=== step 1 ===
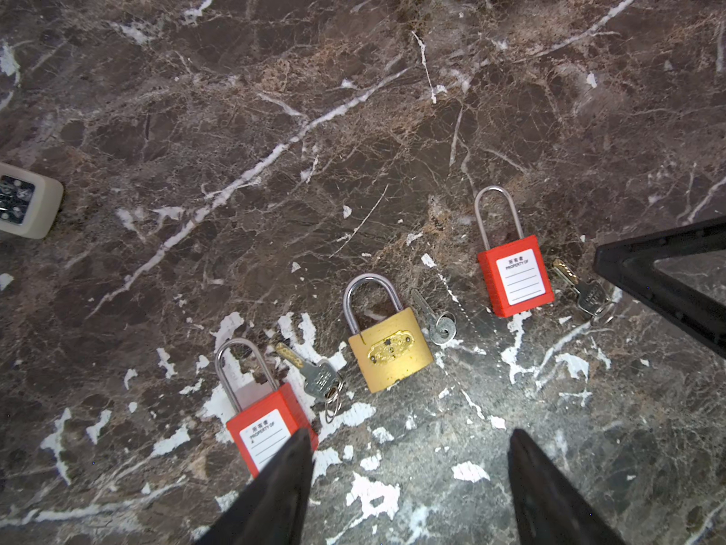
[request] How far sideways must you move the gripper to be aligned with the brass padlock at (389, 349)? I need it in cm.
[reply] 1.0 centimeters to the left
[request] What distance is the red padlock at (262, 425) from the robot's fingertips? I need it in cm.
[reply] about 14.0 centimeters
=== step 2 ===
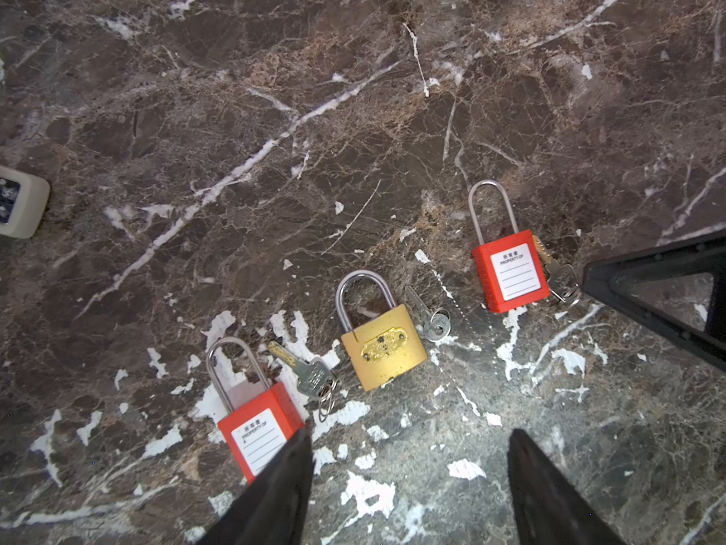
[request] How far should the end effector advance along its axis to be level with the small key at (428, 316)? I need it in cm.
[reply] about 12.2 centimeters
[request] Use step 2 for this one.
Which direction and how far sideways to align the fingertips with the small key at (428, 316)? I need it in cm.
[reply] 1.8 centimeters to the right
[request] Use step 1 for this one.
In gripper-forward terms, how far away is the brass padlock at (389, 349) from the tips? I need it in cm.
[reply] about 9.9 centimeters
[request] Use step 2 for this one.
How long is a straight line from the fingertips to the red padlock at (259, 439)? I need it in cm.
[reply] about 14.0 centimeters
